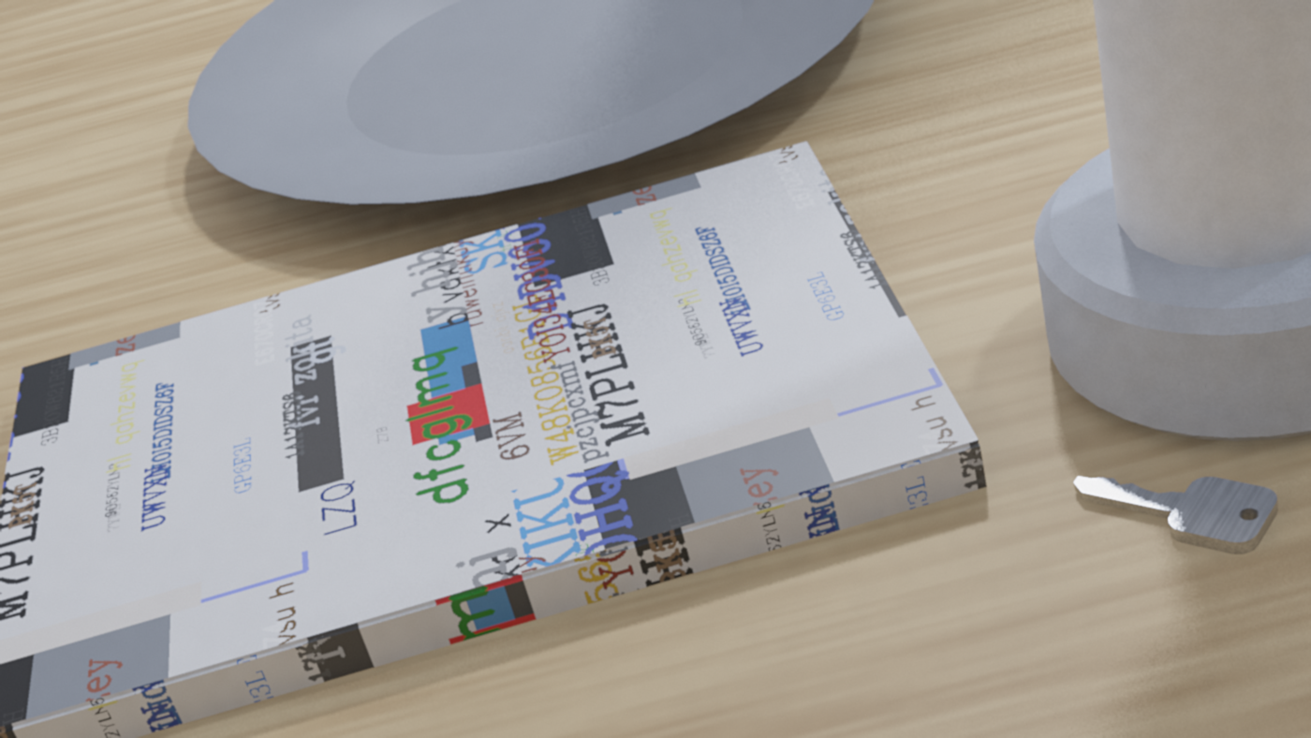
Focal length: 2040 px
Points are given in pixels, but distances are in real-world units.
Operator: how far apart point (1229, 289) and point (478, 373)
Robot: about 18.6 cm
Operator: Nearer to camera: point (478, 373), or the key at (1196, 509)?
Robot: the key at (1196, 509)
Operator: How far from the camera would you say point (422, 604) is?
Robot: about 44.1 cm
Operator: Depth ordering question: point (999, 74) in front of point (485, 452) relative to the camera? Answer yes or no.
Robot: no
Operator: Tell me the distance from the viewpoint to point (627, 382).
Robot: about 49.4 cm
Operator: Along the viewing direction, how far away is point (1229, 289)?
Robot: about 43.2 cm
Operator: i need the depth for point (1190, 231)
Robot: about 43.7 cm
